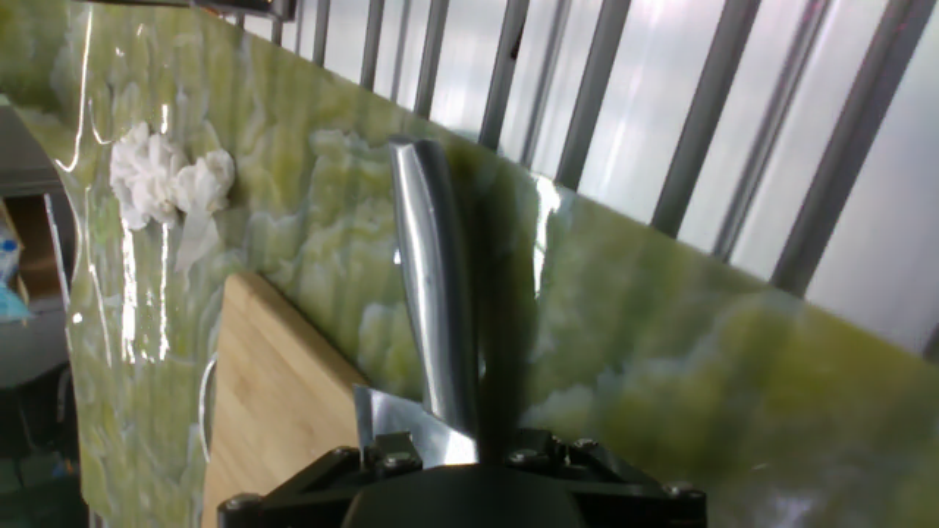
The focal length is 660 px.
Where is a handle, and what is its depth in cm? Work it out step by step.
Location: (432, 235)
Opposite edges: (419, 139), (455, 428)
Apparent size = sqrt((455 - 419)**2 + (428 - 139)**2) = 291 px
True size ~ 11.2 cm
Depth = focal length * true size / apparent size = 660 * 11.2 / 291 = 25.4 cm
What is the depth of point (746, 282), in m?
0.192
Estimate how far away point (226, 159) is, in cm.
39.8
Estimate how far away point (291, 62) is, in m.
0.340
